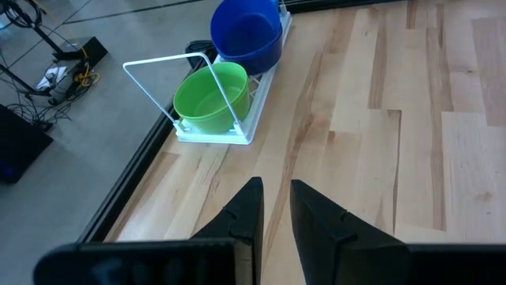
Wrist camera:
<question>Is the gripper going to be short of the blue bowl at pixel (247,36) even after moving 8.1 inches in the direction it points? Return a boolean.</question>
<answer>true</answer>
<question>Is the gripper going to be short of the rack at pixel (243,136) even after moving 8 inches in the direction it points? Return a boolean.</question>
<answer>true</answer>
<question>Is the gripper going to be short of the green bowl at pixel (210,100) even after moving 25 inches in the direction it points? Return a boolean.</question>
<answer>false</answer>
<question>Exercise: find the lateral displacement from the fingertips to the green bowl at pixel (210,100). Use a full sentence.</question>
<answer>The off-center distance of the green bowl at pixel (210,100) from the gripper centerline is 8.9 centimeters to the left.</answer>
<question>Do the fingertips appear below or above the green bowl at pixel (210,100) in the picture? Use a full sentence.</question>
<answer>In the picture, the fingertips are below the green bowl at pixel (210,100).</answer>
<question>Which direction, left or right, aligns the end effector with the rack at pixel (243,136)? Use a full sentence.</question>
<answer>With respect to the fingers, the rack at pixel (243,136) is located on the left.</answer>
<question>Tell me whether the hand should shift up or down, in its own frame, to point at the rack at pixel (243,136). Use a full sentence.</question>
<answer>For pointing at the rack at pixel (243,136), the required vertical shift in gripper coordinates is down.</answer>
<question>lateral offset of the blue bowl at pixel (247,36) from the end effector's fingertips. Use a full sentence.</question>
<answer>With respect to the gripper tips, the lateral displacement of the blue bowl at pixel (247,36) is 2.8 centimeters to the left.</answer>
